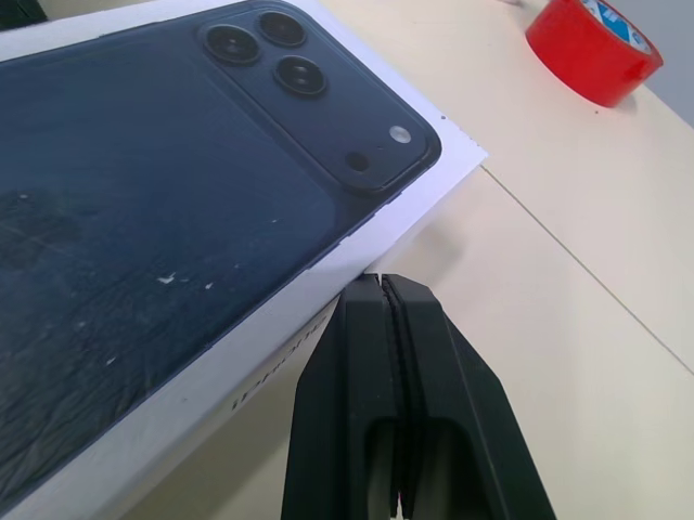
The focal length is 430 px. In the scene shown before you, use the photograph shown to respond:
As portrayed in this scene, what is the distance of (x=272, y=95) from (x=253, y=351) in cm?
7.2

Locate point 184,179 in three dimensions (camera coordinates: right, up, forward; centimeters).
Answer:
(-3.4, 1.8, 9.4)

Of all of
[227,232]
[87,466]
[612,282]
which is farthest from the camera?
[612,282]

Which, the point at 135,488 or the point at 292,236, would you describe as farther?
the point at 292,236

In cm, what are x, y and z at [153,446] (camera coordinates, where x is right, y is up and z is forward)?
(-3.0, -3.0, 6.8)

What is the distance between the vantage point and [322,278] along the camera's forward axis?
0.303 feet

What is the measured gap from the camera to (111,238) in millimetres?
83

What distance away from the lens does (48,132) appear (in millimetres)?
89

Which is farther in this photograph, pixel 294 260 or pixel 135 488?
pixel 294 260

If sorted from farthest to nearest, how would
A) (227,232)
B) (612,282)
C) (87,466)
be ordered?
(612,282) → (227,232) → (87,466)

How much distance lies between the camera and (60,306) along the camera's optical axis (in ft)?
0.243

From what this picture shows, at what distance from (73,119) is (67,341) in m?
0.051

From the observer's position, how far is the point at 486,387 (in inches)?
2.57

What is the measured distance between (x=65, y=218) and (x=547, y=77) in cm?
41.0

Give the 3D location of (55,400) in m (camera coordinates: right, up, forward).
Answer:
(-0.045, -0.022, 0.067)

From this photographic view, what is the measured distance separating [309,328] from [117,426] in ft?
0.136

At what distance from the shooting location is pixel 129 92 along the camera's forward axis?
101 mm

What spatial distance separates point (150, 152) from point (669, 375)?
26.3 cm

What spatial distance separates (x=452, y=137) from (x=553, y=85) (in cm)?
30.7

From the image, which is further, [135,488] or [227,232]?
[227,232]

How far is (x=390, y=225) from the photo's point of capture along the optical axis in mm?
107

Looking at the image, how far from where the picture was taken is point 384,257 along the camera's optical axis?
0.108 m

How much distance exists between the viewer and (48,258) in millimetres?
77
